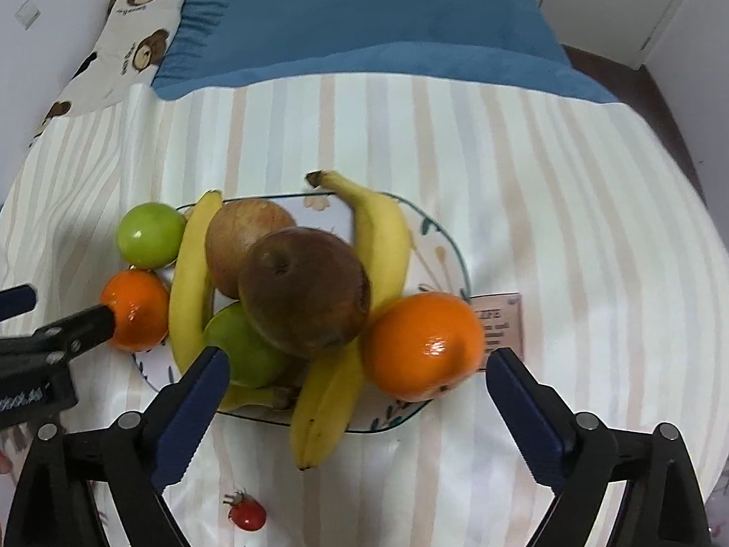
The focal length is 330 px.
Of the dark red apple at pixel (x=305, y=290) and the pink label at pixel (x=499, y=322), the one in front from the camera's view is the dark red apple.
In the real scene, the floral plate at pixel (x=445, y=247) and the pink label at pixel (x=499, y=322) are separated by 5.8 cm, point to point.
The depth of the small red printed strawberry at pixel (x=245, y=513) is 18.1 cm.
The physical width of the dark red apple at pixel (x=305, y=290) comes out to 5.9 cm.
